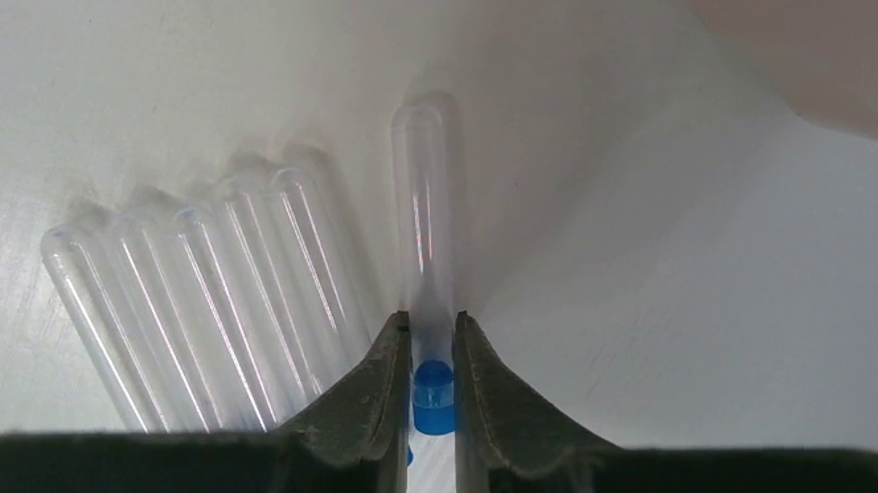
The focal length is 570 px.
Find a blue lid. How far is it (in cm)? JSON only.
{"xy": [433, 397], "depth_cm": 14.9}
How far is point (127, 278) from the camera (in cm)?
13.8
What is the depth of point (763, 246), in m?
0.159
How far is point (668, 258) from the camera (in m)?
0.156
